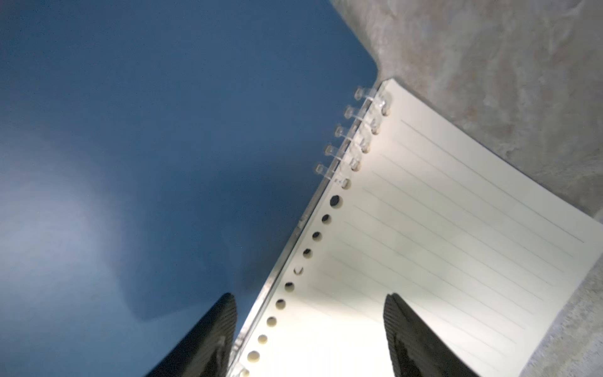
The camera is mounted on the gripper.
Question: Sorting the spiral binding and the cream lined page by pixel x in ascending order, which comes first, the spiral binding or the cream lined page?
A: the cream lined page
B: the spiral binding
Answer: B

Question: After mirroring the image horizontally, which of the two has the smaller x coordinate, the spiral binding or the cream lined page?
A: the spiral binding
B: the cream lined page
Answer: B

